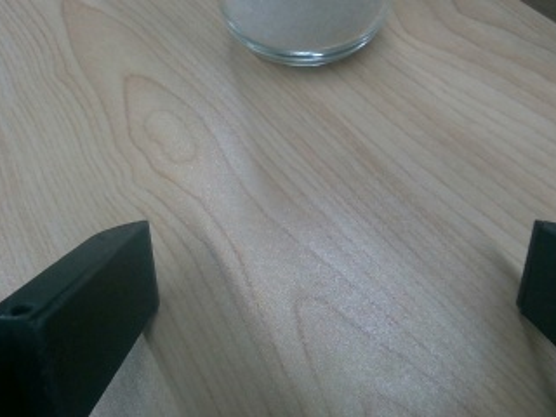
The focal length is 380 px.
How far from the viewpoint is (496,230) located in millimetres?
142

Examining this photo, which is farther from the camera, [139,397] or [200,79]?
[200,79]

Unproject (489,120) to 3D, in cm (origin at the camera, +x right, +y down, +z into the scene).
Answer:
(9.8, -4.1, 16.8)

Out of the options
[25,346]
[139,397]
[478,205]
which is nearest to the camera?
[25,346]

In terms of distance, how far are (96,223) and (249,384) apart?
3.42 inches

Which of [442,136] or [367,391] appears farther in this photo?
[442,136]

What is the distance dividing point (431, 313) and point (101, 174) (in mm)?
143

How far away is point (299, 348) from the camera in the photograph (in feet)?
0.414

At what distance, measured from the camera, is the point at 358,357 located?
0.124 meters

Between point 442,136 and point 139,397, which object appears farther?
point 442,136

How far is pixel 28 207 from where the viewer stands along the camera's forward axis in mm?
159

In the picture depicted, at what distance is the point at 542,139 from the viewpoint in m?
0.161

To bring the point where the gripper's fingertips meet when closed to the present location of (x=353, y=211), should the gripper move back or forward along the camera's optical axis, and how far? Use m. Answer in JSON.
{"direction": "forward", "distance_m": 0.038}

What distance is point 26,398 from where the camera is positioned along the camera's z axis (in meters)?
0.063

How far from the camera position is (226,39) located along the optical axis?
0.670 ft

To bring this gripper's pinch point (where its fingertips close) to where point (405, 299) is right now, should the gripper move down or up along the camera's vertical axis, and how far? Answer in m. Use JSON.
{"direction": "down", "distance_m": 0.026}

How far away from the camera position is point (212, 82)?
0.618 feet

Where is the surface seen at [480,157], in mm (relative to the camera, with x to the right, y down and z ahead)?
(88, -22, 159)

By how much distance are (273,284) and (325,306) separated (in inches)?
0.80

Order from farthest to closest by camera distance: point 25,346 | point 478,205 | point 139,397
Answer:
point 478,205, point 139,397, point 25,346

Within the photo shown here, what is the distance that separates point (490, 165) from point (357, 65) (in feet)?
0.269

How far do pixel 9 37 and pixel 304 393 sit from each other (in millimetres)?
232

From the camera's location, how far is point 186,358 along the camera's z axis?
0.416ft

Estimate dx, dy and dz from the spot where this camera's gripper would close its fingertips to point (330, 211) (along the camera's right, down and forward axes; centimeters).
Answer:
(0.5, -0.5, 3.9)

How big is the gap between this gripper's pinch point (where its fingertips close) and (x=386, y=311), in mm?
41

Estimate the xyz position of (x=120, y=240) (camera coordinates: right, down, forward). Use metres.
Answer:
(-0.035, 0.007, 0.087)
